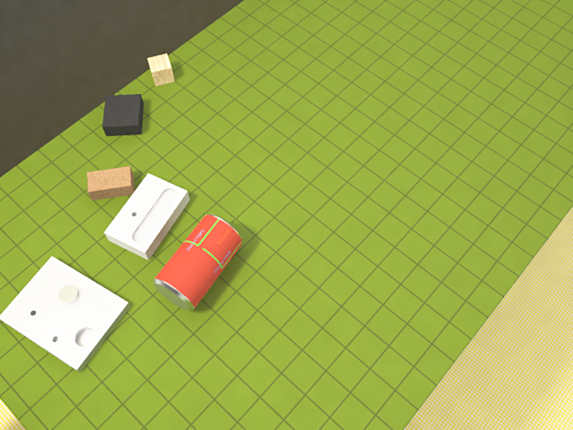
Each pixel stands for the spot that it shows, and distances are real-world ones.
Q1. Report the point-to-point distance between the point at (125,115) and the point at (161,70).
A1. About 102 mm

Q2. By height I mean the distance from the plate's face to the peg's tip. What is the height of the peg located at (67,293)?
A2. About 7 mm

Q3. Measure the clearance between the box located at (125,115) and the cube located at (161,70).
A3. About 42 mm

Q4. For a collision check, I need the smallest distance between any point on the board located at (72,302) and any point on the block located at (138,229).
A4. About 63 mm

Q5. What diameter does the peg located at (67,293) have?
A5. About 25 mm

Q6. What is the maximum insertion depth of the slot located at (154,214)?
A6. About 7 mm

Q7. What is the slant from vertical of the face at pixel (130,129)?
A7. About 2°

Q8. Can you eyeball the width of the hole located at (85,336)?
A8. About 27 mm

